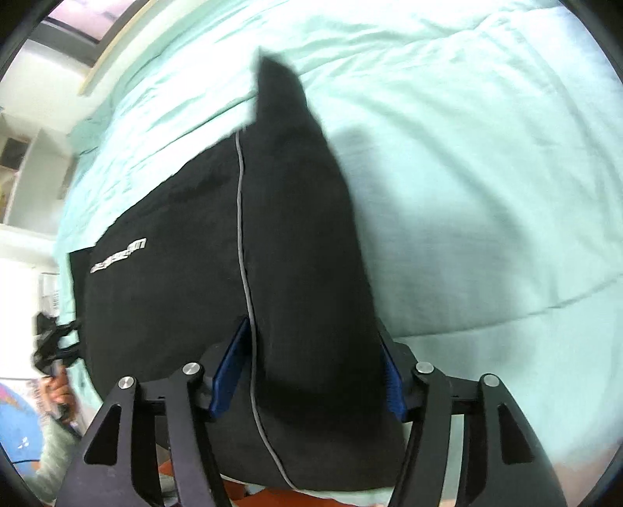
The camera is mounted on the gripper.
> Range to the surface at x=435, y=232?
The distance between the lens and the surface at x=435, y=232 is 15.3 cm.
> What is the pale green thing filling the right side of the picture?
A mint green bed cover
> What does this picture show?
A black gripper with blue pads holds dark fabric with a light piping line over pale mint bedding, while another gripper is at the left with a person's hand near it.
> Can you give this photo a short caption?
Gripper handling black fabric on bedding
